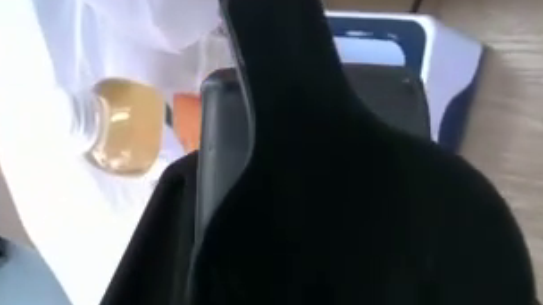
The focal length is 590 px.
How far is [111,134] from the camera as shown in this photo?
0.339m

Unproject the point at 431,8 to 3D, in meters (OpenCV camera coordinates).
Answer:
(0.102, -0.092, 0.389)

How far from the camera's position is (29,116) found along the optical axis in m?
0.378

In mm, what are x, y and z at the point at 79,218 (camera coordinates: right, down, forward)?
(-131, 45, 390)

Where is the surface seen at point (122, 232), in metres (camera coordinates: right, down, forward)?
(-0.108, 0.058, 0.412)

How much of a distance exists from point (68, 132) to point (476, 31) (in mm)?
250

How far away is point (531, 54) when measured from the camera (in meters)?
0.347

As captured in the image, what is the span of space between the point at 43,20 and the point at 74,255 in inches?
6.08

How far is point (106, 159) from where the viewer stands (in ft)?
1.138

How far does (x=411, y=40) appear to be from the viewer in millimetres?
318

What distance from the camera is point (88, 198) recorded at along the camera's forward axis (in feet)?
1.297

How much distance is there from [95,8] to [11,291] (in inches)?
84.12

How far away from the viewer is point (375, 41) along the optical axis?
1.097 ft

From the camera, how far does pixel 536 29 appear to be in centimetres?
34.7

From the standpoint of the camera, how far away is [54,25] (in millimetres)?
373

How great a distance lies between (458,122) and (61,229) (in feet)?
0.859
